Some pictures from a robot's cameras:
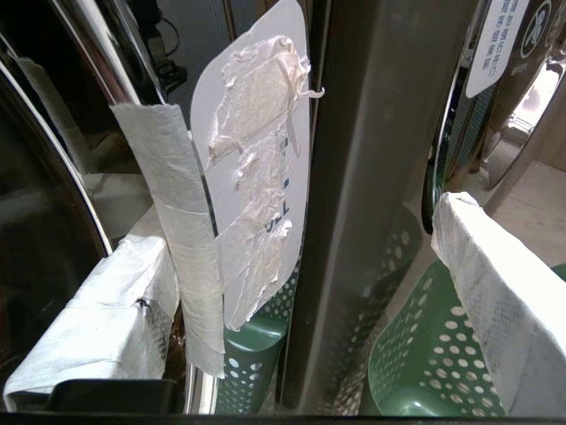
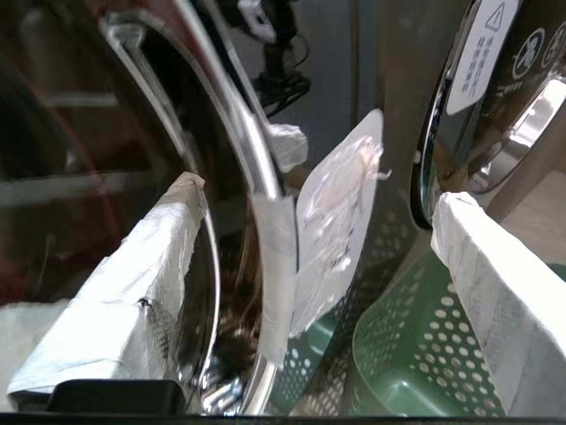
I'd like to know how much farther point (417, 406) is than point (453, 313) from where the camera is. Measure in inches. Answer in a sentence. Point (417, 406) sits deeper in the scene than point (453, 313), by 4.1 in.
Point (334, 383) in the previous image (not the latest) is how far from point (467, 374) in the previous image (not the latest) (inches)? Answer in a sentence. The actual distance between point (467, 374) in the previous image (not the latest) and point (334, 383) in the previous image (not the latest) is close to 8.1 in.
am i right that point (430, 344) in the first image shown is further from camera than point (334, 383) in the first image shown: No.
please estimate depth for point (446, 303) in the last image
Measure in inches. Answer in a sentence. In camera coordinates, point (446, 303) in the last image has a depth of 21.9 in.
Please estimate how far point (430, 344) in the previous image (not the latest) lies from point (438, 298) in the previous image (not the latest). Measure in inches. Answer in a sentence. The segment joining point (430, 344) in the previous image (not the latest) and point (438, 298) in the previous image (not the latest) has a length of 2.9 in.
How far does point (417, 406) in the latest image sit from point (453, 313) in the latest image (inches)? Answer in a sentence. The straight-line distance between point (453, 313) in the latest image and point (417, 406) in the latest image is 8.6 in.
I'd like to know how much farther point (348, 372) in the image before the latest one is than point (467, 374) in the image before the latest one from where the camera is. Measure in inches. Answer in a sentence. Relative to point (467, 374) in the image before the latest one, point (348, 372) in the image before the latest one is further back by 4.1 in.
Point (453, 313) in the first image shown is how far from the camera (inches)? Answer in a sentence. In camera coordinates, point (453, 313) in the first image shown has a depth of 18.1 in.
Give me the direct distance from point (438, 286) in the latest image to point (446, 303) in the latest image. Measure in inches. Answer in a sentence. Taking depth into account, point (438, 286) in the latest image and point (446, 303) in the latest image are 1.2 in apart.
